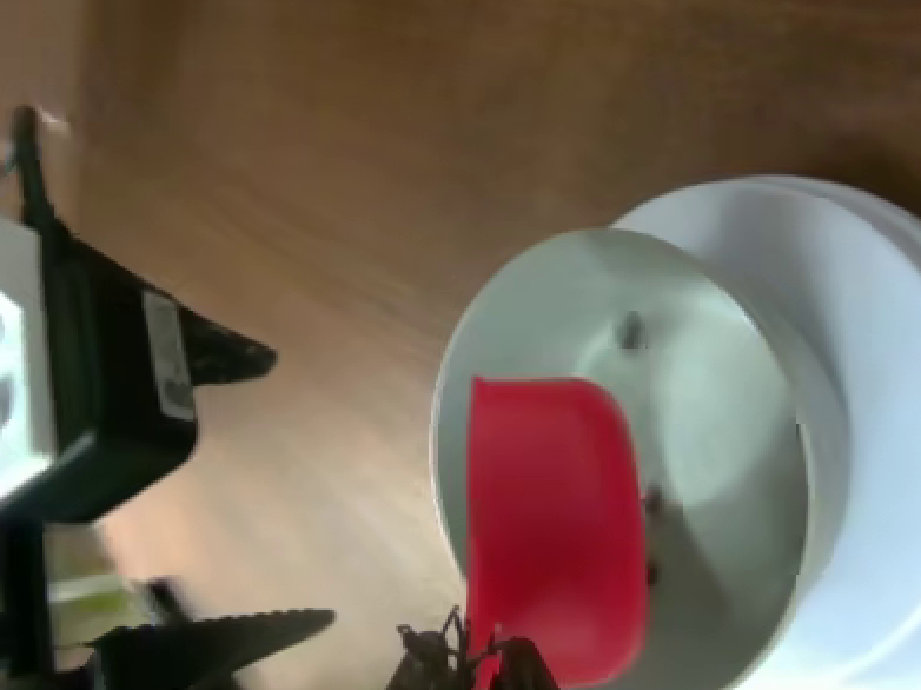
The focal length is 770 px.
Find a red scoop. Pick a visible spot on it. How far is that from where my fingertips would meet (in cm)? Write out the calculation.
Where the fingertips would meet: pixel (486, 674), depth ≈ 9.5 cm
Red scoop: pixel (554, 493), depth ≈ 13.1 cm
Ahead = object depth - fingertip depth = 13.1 - 9.5 = 3.6 cm
Right of the fingertips ≈ 1.2 cm
Down from the fingertips ≈ -1.8 cm
Straight-line distance = √(ahead² + right² + down²) = √(3.6² + 1.2² + (-1.8)²) = 4.2 cm
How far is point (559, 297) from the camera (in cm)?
22.0
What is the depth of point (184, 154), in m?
0.58
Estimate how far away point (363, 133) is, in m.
0.40
